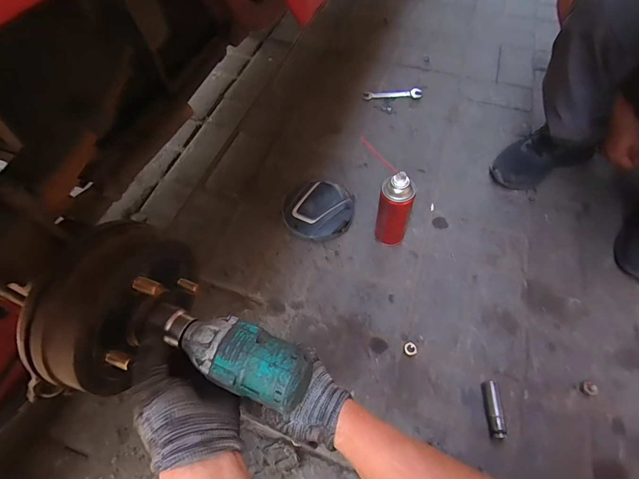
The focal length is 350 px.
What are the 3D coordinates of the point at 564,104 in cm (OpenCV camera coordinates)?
(44.2, -24.4, 62.8)

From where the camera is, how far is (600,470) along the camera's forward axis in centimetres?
49.8

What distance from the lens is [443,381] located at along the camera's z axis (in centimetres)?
56.8

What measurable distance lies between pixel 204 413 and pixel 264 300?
357 mm

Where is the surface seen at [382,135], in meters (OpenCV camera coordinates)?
(0.154, -0.257, 0.856)

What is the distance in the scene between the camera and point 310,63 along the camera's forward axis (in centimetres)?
100.0

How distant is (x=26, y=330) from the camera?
0.285m

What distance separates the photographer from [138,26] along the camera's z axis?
38.7 cm

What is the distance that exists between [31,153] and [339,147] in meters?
0.604

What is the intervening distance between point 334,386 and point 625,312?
1.969 feet

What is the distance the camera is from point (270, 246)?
2.281ft

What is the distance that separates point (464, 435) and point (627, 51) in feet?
2.213

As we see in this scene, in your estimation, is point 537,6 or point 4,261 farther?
point 537,6

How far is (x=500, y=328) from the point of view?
611 millimetres

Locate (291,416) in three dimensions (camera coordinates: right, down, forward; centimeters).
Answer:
(-2.6, 16.4, 32.3)

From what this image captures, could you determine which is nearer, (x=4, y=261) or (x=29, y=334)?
(x=29, y=334)

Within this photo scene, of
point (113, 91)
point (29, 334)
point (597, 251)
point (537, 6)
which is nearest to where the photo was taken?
point (29, 334)

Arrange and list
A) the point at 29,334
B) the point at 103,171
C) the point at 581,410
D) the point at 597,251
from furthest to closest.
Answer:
the point at 597,251, the point at 581,410, the point at 103,171, the point at 29,334

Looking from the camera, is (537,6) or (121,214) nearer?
(121,214)

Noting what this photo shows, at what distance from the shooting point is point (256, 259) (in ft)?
2.242

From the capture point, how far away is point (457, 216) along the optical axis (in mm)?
736

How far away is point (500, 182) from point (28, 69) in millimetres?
802

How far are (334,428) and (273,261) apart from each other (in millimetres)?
393
